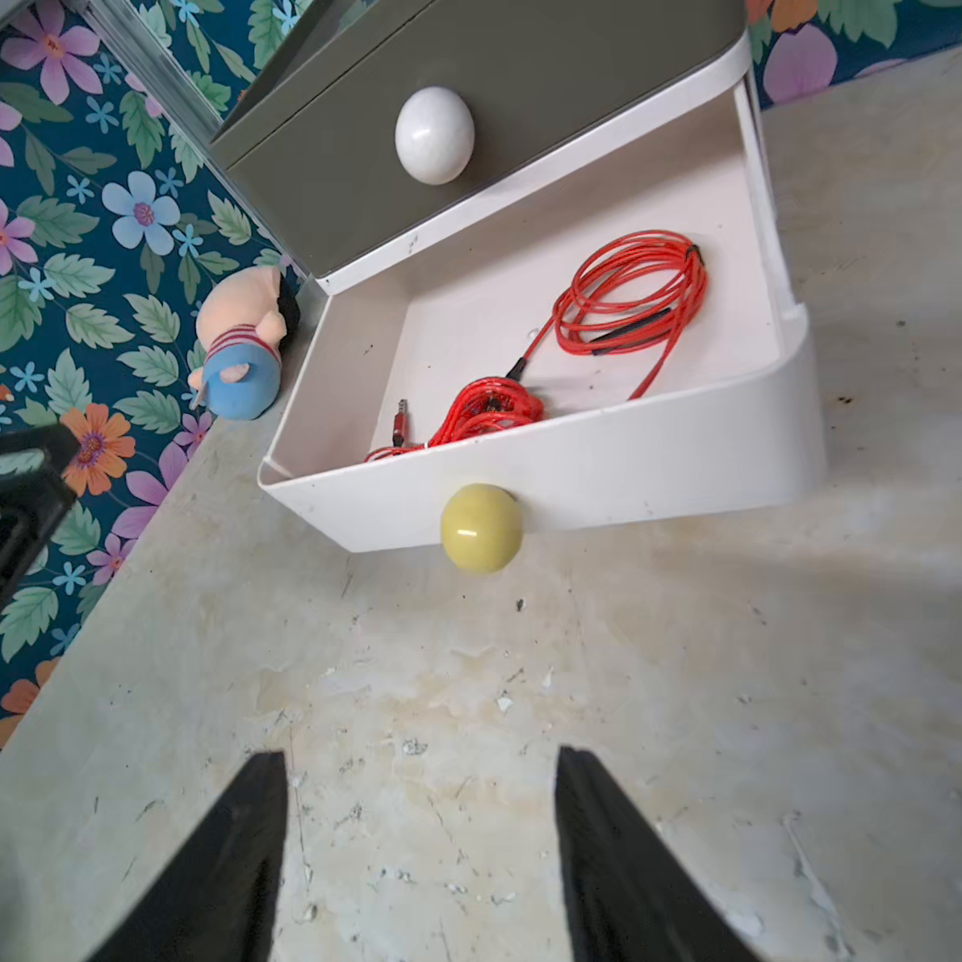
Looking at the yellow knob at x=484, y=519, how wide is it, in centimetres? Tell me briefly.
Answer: Maybe 2.7 centimeters.
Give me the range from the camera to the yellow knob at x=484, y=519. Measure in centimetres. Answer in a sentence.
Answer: I'd say 17.5 centimeters.
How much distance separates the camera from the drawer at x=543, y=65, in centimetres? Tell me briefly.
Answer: About 18.2 centimeters from the camera.
